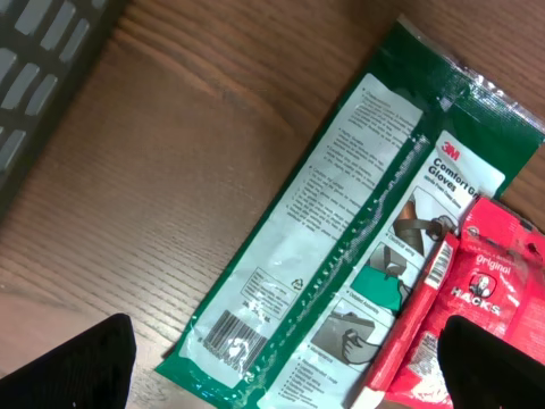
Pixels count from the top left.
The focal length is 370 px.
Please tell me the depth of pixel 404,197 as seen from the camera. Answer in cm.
25.7 centimeters
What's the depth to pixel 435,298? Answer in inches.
10.1 inches
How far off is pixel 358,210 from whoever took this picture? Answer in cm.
25.6 centimeters
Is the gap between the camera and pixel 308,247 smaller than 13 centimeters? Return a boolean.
false
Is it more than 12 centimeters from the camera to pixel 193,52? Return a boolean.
true
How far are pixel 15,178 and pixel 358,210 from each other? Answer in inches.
9.0 inches
